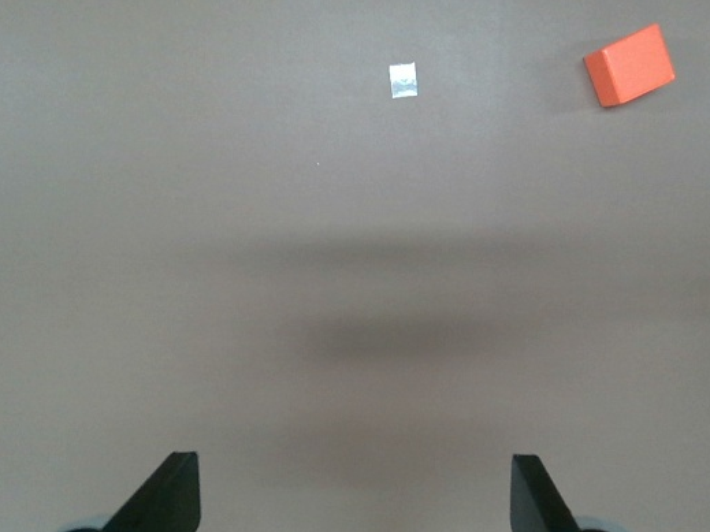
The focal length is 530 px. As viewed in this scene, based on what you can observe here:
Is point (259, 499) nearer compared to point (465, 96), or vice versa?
point (465, 96)

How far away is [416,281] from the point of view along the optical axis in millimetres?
537

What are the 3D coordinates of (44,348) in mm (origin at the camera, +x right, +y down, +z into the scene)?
(-335, 89, 593)

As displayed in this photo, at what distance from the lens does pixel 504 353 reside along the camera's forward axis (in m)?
0.55

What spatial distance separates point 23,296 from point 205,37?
33.3 cm

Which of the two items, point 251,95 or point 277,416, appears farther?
point 277,416

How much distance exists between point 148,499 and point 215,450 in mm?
510

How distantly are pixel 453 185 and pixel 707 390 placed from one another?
0.35 m

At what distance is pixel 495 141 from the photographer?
499 mm

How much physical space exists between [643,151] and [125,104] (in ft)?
1.64

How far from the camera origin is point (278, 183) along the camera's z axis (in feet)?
1.73

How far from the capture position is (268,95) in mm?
510

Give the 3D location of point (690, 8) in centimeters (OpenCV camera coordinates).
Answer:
(30.3, -23.3, 45.6)

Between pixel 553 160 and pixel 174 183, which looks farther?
pixel 174 183

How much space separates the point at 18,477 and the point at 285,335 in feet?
1.20

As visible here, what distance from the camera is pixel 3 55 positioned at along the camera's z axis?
526 millimetres

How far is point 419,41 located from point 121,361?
452mm

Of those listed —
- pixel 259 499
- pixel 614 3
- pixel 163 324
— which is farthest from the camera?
pixel 259 499

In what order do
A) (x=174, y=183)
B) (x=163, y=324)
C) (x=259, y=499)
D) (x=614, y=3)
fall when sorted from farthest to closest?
(x=259, y=499), (x=163, y=324), (x=174, y=183), (x=614, y=3)

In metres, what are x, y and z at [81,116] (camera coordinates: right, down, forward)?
(-0.266, -0.146, 0.532)

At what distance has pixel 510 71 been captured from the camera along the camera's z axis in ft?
1.59

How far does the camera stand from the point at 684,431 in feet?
1.79

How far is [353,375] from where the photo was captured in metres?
0.57
